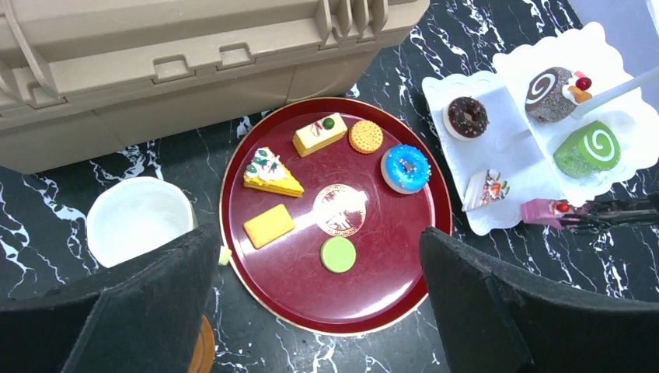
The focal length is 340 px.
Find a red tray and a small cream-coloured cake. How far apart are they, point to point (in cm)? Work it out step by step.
Red tray: at (353, 302), depth: about 41.6 cm
Small cream-coloured cake: at (323, 132), depth: about 42.4 cm
Gap across the image: about 21.5 cm
Depth gap = 42.4 - 41.6 = 0.8 cm
Straight-line distance = sqrt(gap across the image^2 + depth gap^2) = sqrt(21.5^2 + 0.8^2) = 21.5 cm
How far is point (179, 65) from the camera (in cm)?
25.2
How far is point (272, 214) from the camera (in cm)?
40.9
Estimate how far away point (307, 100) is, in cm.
44.2
